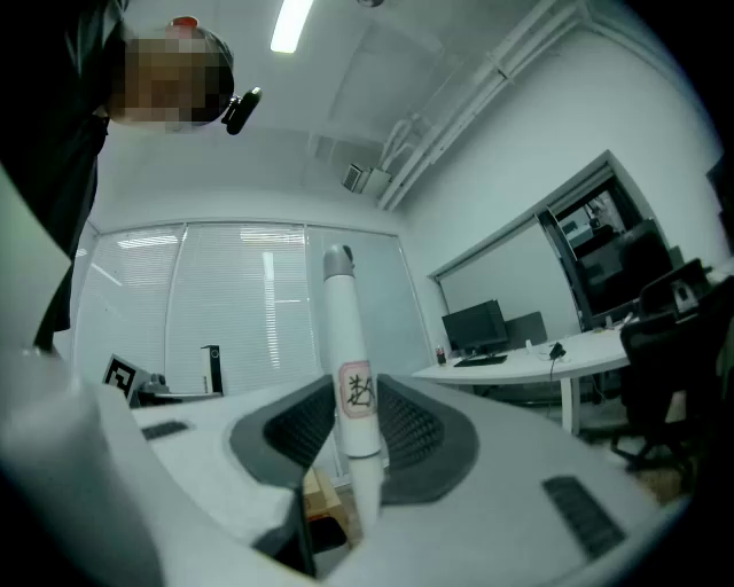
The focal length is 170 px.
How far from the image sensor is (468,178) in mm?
1427

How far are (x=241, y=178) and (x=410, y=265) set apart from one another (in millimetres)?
2224

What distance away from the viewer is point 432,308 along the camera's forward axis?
1.931m

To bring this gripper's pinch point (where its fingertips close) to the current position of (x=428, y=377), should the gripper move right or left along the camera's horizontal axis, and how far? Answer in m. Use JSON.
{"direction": "right", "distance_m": 0.573}

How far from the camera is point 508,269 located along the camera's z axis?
1.309 m

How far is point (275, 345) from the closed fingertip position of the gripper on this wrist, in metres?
1.289

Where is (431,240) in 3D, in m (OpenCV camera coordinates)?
(0.868, -0.646, 1.970)

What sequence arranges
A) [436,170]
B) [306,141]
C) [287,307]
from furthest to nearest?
1. [306,141]
2. [436,170]
3. [287,307]

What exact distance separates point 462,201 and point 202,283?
2525 mm

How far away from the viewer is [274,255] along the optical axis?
141.8 cm

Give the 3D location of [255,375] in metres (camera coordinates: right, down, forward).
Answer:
(-0.746, 0.585, 1.054)

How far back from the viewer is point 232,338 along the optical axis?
3.514 feet

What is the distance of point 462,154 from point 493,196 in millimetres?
659

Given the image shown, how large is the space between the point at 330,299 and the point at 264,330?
52.03 inches

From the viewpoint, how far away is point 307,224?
1.650 metres

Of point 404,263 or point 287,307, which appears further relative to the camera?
point 404,263

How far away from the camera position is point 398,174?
1.743m

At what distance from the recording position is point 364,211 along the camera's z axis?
6.744ft

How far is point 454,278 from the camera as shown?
6.116 feet

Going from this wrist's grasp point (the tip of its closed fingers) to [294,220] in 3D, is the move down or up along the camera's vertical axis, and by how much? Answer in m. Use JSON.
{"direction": "up", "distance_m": 0.775}

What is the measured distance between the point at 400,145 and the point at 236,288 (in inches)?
86.53

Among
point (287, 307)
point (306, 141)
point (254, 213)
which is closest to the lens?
point (287, 307)

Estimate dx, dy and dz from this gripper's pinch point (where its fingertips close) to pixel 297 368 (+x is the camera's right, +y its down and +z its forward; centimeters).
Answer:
(-46.0, 50.9, 108.5)

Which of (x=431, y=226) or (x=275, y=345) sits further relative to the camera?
(x=431, y=226)

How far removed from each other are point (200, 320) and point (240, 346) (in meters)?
0.376

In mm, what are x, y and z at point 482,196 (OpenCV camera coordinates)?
(1173, -932, 1339)
